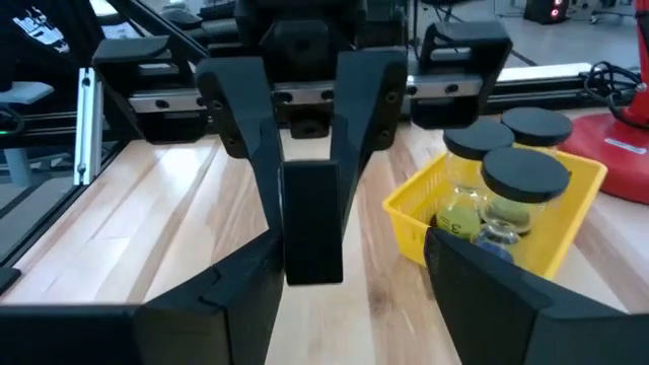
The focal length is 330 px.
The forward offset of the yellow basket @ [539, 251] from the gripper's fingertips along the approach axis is 4 inches.
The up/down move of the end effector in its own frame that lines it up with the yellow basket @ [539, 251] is 3 inches down.
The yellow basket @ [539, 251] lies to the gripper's right.
